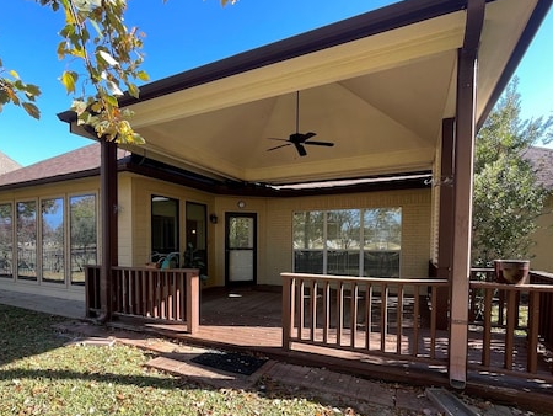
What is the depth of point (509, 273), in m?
3.031
